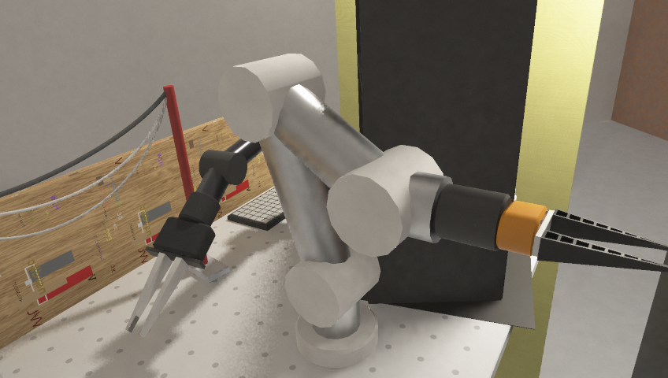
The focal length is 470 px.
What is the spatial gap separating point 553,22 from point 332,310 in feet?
3.20

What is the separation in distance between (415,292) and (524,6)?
19.46 inches

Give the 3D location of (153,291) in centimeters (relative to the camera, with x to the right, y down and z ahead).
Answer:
(-27.6, 15.7, 71.1)

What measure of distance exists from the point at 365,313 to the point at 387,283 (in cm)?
7.9

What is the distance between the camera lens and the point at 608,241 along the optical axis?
0.48 meters

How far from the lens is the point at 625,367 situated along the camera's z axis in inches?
73.97

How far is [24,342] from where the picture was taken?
31.92 inches

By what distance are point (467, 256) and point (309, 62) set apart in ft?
1.39

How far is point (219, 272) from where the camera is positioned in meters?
0.95

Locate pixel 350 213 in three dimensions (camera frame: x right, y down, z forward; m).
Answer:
(0.019, 0.028, 0.543)

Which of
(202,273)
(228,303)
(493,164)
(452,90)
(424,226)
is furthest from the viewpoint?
(202,273)

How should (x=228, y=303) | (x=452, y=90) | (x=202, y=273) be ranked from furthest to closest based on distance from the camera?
1. (x=202, y=273)
2. (x=228, y=303)
3. (x=452, y=90)

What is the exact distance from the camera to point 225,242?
1084 millimetres

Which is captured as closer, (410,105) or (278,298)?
(410,105)

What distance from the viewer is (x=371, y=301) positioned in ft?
2.79

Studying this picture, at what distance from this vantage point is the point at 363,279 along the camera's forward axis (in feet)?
2.31

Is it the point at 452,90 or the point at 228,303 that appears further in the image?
the point at 228,303

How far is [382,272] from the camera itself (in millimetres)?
824

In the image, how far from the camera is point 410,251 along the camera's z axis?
31.67 inches

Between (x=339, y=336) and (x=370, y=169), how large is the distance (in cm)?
32.1

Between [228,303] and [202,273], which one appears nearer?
[228,303]

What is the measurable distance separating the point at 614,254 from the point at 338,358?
42.7 cm

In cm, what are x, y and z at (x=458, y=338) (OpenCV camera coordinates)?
(20.5, 24.5, 76.3)
